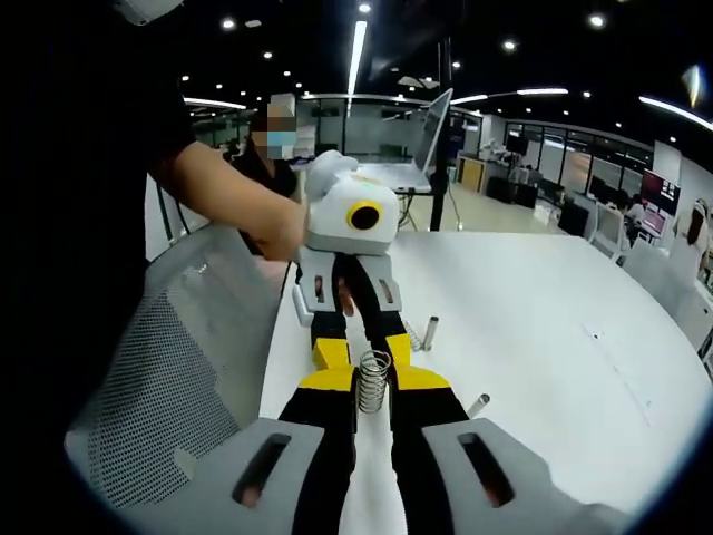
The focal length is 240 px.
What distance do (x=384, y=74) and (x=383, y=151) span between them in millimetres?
1921

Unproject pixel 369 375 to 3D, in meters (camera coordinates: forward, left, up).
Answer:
(0.115, -0.002, -0.059)

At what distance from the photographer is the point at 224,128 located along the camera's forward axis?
13.997 ft

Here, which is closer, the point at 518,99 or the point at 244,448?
the point at 244,448

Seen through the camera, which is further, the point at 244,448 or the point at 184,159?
the point at 184,159

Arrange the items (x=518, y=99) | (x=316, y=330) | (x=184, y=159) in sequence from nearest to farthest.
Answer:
1. (x=316, y=330)
2. (x=184, y=159)
3. (x=518, y=99)

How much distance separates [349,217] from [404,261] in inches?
14.20

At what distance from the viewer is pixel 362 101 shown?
4.68 metres

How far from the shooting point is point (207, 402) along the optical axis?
178mm

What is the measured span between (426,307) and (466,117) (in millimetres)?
6284

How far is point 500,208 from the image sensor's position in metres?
4.00

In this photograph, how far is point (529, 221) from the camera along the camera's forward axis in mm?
3580

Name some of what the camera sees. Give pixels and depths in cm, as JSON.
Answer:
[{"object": "spring", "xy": [374, 382], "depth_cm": 11.6}]

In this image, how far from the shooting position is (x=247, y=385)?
24.7 cm

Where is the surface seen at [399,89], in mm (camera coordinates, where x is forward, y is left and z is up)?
(4487, -804, 4133)

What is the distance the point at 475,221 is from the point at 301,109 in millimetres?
4770

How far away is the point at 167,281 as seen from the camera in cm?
19.6

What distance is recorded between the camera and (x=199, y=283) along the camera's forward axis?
0.24 m
